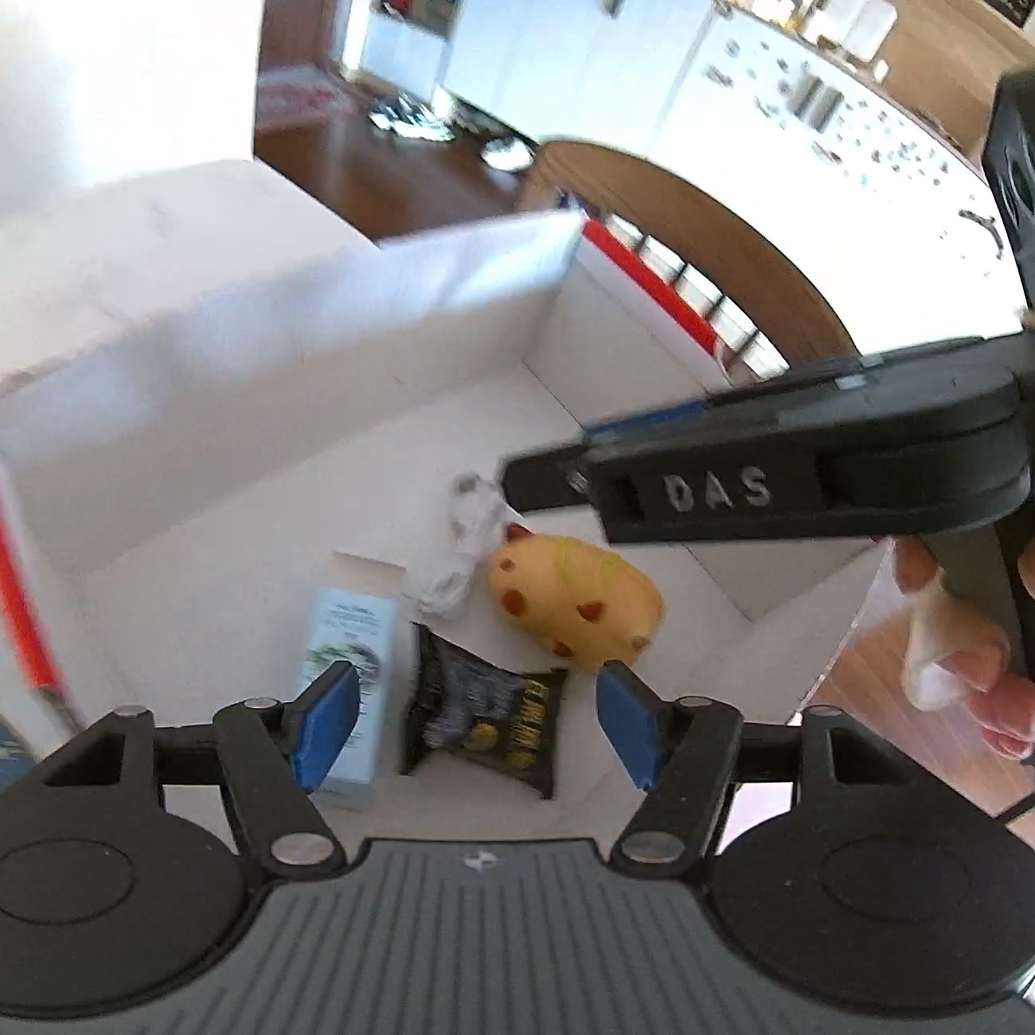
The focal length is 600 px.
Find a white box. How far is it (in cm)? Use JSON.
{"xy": [293, 398], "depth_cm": 23.6}
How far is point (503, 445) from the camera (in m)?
0.311
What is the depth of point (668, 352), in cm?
25.6
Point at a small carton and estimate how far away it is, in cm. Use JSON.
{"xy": [349, 636], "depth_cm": 20.8}
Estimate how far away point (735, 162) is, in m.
1.369
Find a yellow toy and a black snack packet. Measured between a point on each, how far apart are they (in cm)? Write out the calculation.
Yellow toy: pixel (577, 599), depth ≈ 22.8 cm
Black snack packet: pixel (485, 712), depth ≈ 20.6 cm
Difference in the image plane ≈ 5.2 cm
Depth difference = 22.8 - 20.6 = 2.2 cm
Total distance = √(difference in the image plane² + depth difference²) = √(5.2² + 2.2²) = 5.6 cm
